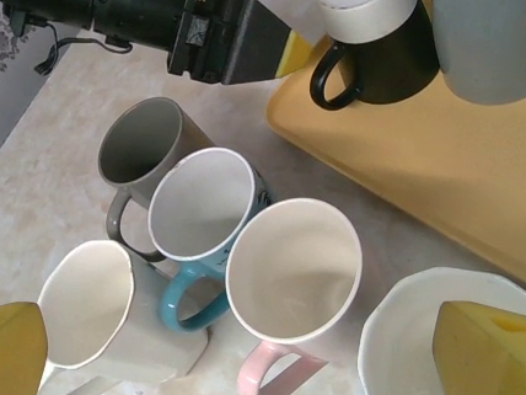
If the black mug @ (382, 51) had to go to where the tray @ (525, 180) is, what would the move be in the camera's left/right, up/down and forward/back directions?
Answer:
right by 8.4 cm, down by 9.5 cm, back by 4.3 cm
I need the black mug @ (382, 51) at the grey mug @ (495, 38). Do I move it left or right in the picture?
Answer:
right
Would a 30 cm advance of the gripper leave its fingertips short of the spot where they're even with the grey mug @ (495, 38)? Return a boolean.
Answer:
false
